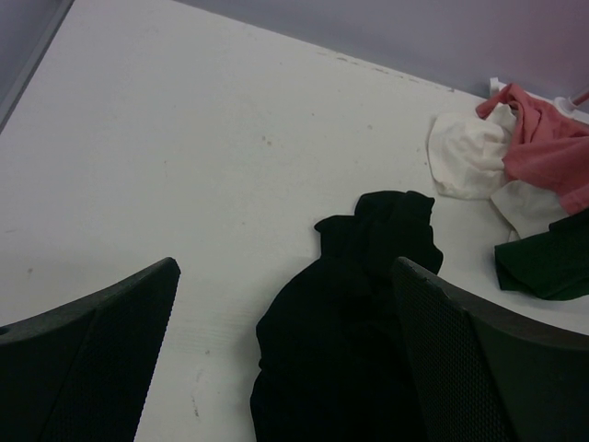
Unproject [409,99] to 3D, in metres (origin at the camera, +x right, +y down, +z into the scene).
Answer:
(0.198, -0.226, 0.650)

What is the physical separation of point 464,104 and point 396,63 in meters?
0.16

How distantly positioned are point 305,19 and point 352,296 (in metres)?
0.52

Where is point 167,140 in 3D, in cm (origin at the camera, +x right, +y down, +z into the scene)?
(-17.3, -10.9, 46.6)

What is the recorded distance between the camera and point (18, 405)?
0.07 metres

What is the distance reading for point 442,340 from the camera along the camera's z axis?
0.10m

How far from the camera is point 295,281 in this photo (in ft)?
1.25

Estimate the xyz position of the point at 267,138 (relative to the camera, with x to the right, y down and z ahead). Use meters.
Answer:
(-0.047, -0.122, 0.515)

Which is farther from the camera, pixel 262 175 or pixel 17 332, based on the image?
pixel 262 175

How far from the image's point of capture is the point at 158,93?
0.49 meters

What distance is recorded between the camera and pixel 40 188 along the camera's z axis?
15.43 inches

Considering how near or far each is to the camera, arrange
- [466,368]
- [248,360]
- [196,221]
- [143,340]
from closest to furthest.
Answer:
[466,368] → [143,340] → [248,360] → [196,221]

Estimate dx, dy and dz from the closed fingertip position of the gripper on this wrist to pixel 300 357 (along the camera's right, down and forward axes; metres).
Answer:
(0.008, 0.094, 0.169)

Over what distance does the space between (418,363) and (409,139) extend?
542 millimetres

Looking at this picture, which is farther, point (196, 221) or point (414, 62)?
point (414, 62)

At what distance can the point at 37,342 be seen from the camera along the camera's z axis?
0.07 meters

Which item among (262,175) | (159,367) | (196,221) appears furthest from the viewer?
(262,175)

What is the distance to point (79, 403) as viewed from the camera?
88 millimetres

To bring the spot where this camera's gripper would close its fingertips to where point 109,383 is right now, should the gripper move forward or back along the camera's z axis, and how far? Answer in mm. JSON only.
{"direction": "back", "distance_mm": 48}

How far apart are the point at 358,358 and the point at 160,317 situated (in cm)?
23.4

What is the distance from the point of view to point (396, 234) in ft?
1.45

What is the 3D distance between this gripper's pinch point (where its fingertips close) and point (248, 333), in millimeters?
264

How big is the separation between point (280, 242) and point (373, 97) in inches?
13.29

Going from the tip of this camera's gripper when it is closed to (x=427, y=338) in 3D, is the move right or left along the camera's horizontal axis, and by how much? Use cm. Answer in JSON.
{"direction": "right", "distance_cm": 4.6}

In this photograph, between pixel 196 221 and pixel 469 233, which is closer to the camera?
pixel 196 221

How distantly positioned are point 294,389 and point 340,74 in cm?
51.9

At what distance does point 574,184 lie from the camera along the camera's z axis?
43.4cm
